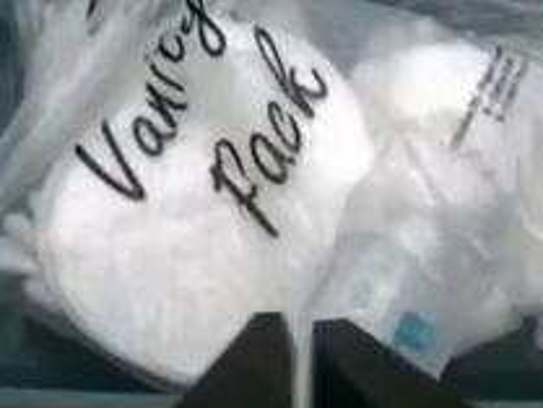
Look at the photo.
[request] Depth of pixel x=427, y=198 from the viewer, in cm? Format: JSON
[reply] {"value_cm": 15.1}
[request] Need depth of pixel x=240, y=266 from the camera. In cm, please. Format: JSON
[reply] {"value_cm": 14.8}
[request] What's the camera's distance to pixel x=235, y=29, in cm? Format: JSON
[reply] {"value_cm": 15.2}
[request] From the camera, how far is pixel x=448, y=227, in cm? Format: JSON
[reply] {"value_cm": 15.2}
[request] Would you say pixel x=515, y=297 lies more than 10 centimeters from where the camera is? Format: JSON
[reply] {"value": true}
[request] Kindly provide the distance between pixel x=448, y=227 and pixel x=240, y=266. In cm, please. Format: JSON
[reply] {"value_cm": 3.7}
